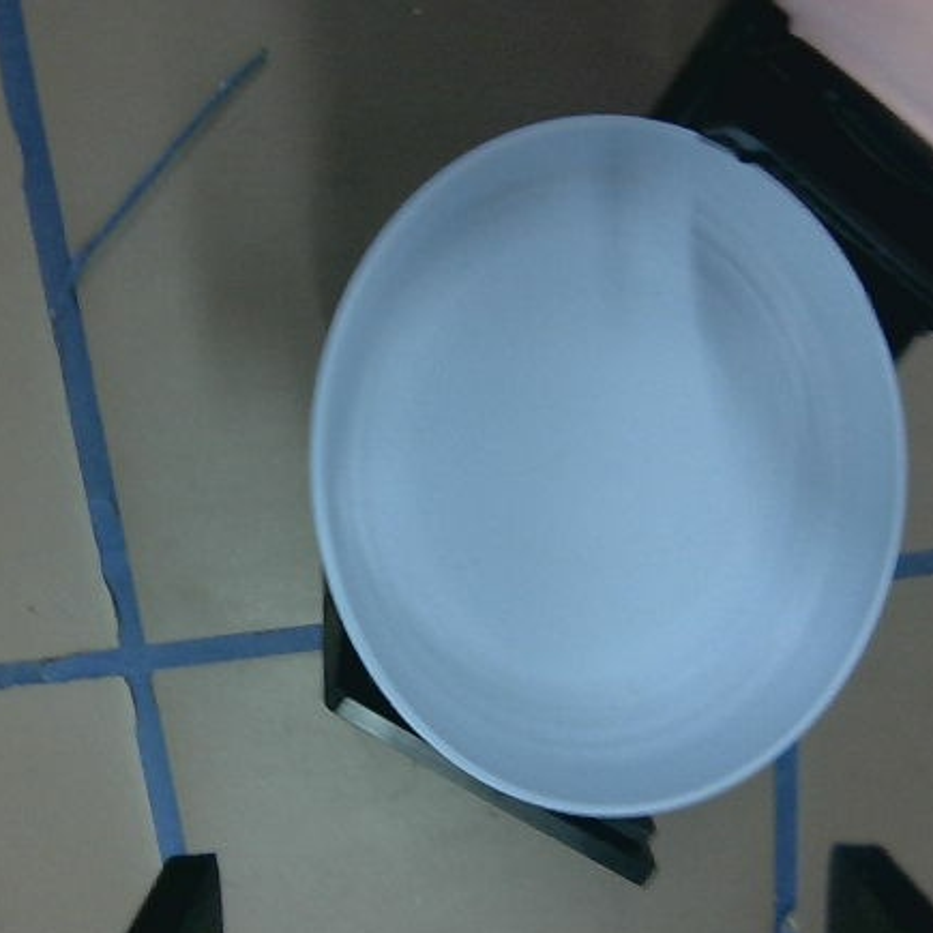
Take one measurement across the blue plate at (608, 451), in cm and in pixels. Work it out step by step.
Actual size: about 19.9 cm
Edges: (609, 116), (609, 820)
Size in pixels = 820 - 116 = 704 px
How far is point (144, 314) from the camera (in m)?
0.330
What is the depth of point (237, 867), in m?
0.397
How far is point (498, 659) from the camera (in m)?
0.331
